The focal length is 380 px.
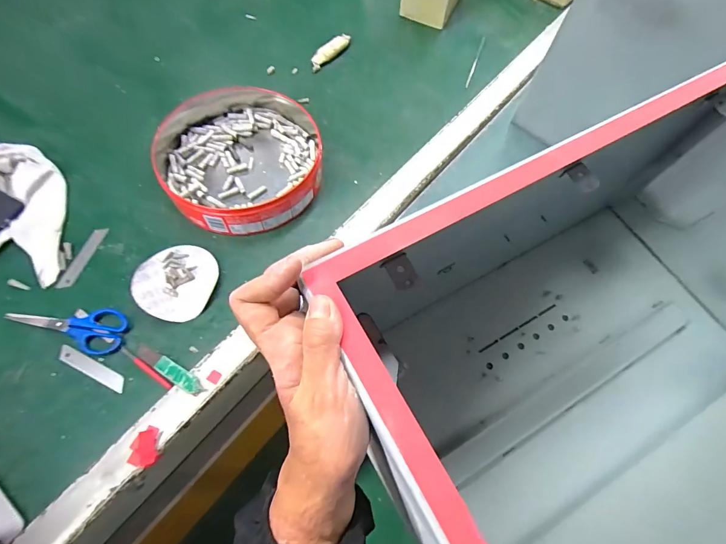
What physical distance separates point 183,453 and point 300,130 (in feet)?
1.734

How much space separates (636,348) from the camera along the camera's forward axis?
52.7cm

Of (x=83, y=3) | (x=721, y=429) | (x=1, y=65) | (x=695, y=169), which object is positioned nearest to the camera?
(x=721, y=429)

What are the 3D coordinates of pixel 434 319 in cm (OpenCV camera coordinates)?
(10.1, 6.7, 53.6)

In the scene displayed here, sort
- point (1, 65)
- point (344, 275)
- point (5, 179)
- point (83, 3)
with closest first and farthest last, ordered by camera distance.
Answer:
point (344, 275) → point (5, 179) → point (1, 65) → point (83, 3)

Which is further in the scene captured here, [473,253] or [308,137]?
[308,137]

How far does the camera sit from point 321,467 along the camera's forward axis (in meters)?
0.199

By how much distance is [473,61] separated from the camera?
0.763 meters

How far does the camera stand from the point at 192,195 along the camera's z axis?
1.939 ft

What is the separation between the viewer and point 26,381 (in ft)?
1.582

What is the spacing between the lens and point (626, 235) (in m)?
0.608

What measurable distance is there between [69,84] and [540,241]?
932 millimetres

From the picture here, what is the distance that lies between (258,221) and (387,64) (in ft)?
1.405

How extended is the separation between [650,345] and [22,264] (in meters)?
0.889

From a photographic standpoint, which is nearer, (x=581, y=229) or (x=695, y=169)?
(x=695, y=169)

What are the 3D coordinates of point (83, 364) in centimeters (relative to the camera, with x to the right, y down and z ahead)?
(-36.0, 12.0, 49.0)

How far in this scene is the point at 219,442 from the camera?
0.969 meters

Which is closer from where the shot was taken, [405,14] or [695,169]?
[695,169]

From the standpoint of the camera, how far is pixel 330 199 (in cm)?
62.1

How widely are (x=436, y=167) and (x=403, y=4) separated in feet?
1.304

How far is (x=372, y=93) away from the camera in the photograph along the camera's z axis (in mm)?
703

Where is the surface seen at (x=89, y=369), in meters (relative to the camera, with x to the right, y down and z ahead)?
(-0.351, 0.125, 0.487)

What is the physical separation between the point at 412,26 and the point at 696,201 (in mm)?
608
